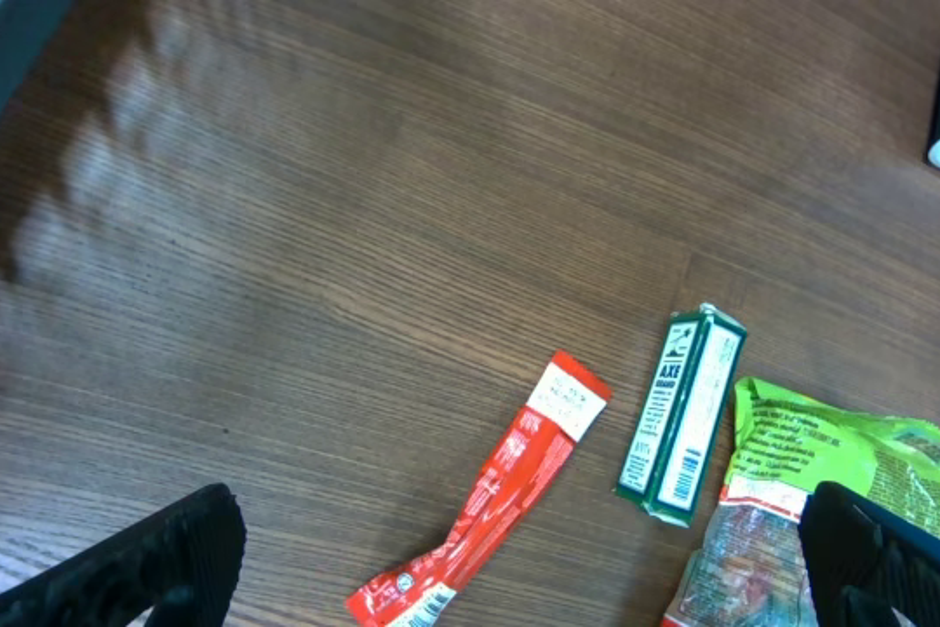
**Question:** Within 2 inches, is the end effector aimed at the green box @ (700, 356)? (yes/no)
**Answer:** No

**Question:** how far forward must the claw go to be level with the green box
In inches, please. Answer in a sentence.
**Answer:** Along the gripper's pointing direction, the green box lies ahead of the fingertips by 6.0 inches.

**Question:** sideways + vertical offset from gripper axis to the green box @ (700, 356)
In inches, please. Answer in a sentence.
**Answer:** In gripper coordinates, pointing the fingers straight at the green box @ (700, 356) calls for a shift of 3.2 inches to the right and 2.3 inches down.

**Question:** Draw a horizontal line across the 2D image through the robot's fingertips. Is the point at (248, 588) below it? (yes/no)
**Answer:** Yes.

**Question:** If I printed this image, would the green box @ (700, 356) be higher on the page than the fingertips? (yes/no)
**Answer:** Yes.

